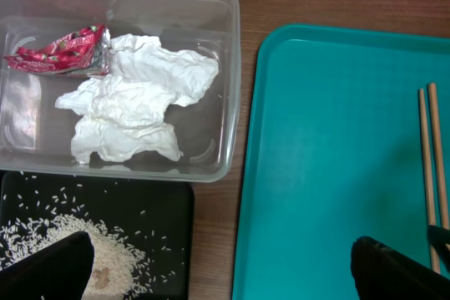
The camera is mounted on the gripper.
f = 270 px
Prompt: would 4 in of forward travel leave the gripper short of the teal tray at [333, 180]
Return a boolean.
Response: true

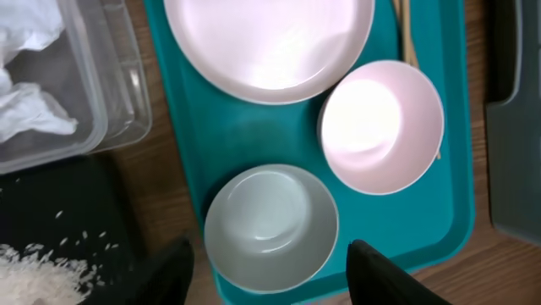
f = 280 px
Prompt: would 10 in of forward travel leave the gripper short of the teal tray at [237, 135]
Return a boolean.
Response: false

